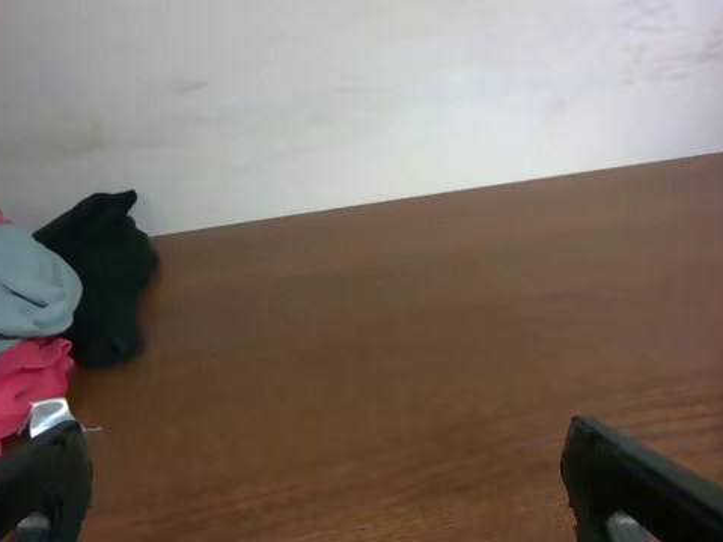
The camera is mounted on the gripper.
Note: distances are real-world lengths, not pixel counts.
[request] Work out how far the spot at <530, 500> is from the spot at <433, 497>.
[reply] 2.0 in.
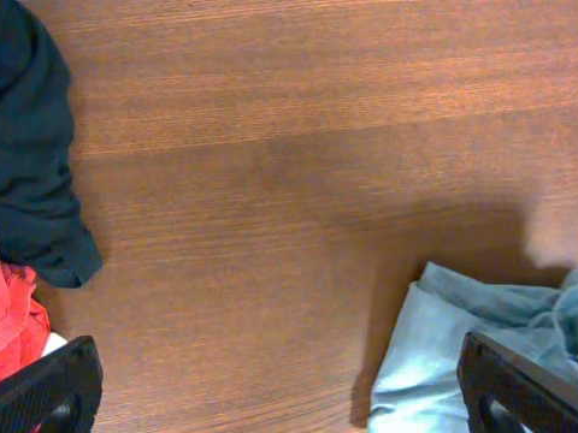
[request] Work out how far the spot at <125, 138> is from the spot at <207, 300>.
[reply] 6.4 in.
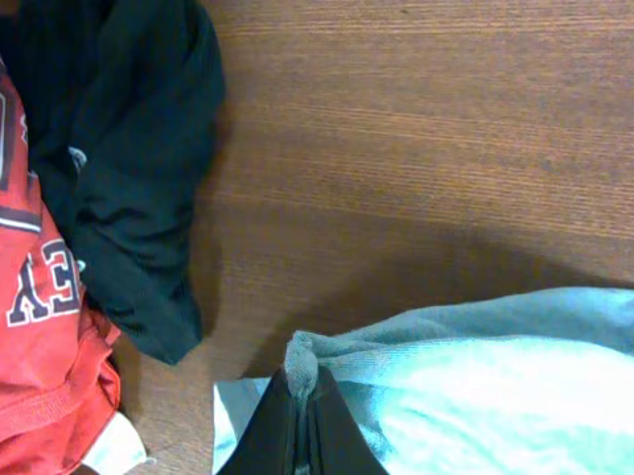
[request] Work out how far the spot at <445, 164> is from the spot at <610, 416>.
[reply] 6.2 in.
